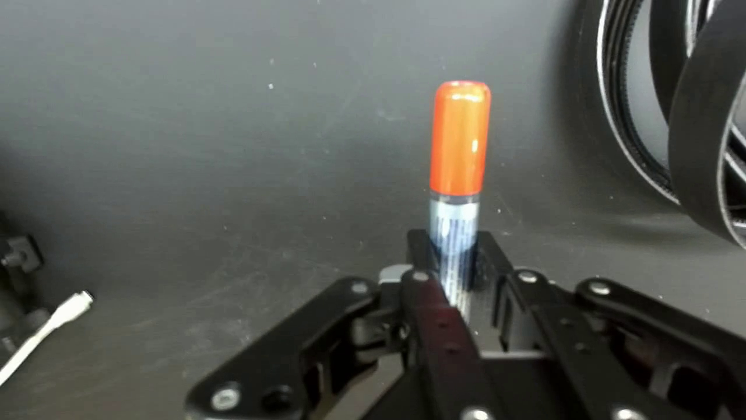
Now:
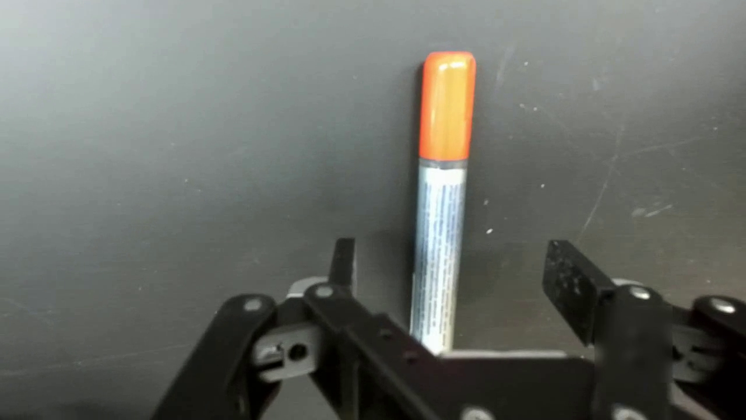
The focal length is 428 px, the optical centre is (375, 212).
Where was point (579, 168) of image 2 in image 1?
[343, 63]
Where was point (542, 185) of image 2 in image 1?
[314, 66]
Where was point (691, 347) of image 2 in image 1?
on the gripper
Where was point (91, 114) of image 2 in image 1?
out of view
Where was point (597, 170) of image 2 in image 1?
[356, 69]
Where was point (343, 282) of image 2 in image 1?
on the gripper
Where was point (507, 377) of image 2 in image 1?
on the gripper
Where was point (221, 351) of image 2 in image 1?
on the gripper
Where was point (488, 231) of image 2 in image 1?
[270, 88]
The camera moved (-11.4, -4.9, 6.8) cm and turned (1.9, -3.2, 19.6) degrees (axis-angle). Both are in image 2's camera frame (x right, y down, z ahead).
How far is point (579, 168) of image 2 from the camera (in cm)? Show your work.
Same point in image 1: (343, 63)
Lens distortion: small
Corrected for the turn = (343, 63) rotated by (-1.9, 3.2, -19.6) degrees = (322, 94)
Shift in x = 322 − 579 = -257 px
Pixels from centre = 322 − 375 = -53 px
Depth = (focal length × move right − pixels from centre × move ahead) ÷ shift = (428 × (-11.4) − (-53) × 6.8) ÷ (-257) = (-4879.2 − (-360.4)) ÷ (-257) = -4518.8 ÷ (-257) = 17.6 cm
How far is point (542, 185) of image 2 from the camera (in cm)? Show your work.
Same point in image 1: (314, 66)
Lens distortion: small
Corrected for the turn = (314, 66) rotated by (-1.9, 3.2, -19.6) degrees = (296, 107)
Shift in x = 296 − 542 = -246 px
Pixels from centre = 296 − 375 = -79 px
Depth = (focal length × move right − pixels from centre × move ahead) ÷ shift = (428 × (-11.4) − (-79) × 6.8) ÷ (-246) = (-4879.2 − (-537.2)) ÷ (-246) = -4342 ÷ (-246) = 17.7 cm
